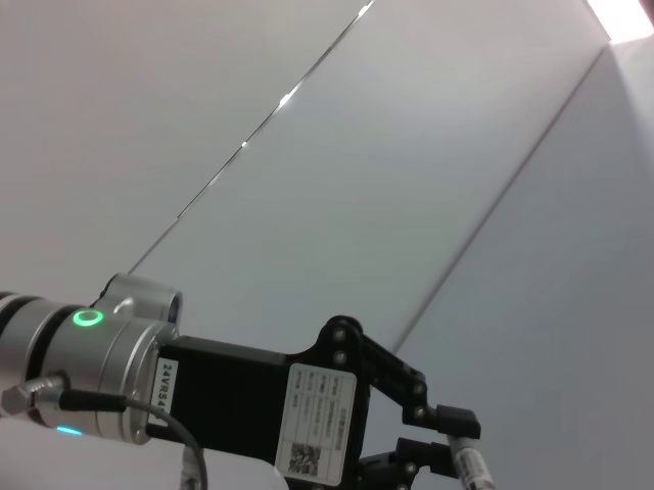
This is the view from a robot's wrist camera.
distance camera the point at x=35, y=334 10.4 inches
distance camera the point at x=618, y=47 40.0 inches
distance camera the point at x=592, y=27 40.7 inches
distance camera the point at x=269, y=234 31.7 inches
distance camera the point at x=106, y=255 28.3 inches
